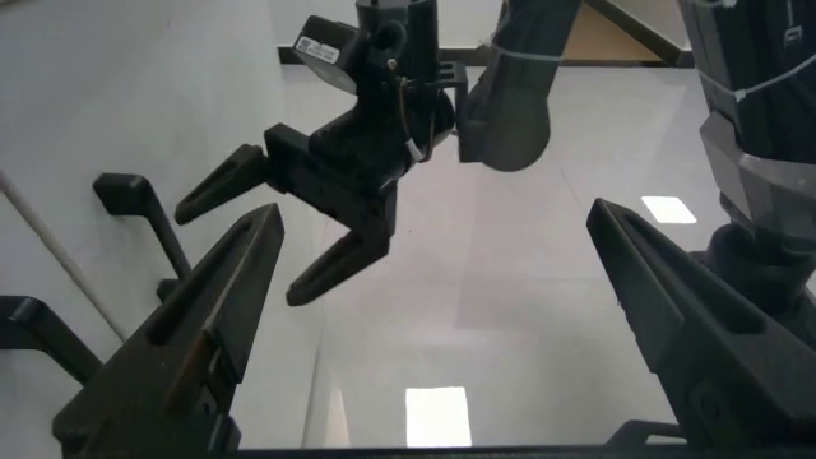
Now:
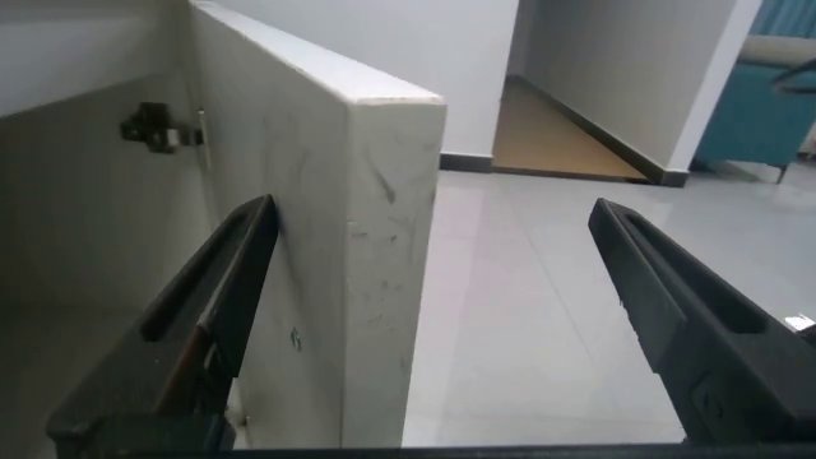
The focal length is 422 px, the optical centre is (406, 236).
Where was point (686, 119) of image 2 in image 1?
out of view
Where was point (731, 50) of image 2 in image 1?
out of view
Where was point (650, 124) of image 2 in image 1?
out of view
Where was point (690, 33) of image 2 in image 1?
out of view
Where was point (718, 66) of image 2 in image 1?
out of view
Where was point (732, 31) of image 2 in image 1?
out of view
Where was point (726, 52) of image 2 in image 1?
out of view
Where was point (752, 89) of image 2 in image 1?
out of view
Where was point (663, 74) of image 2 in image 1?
out of view
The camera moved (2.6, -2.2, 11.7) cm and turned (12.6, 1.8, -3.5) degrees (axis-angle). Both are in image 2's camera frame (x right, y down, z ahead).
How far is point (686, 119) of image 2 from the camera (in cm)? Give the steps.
In image 1: out of view, so can't triangulate
Depth ≈ 182.9 cm
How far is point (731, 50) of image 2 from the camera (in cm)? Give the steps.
In image 1: out of view, so can't triangulate
Depth ≈ 171.8 cm
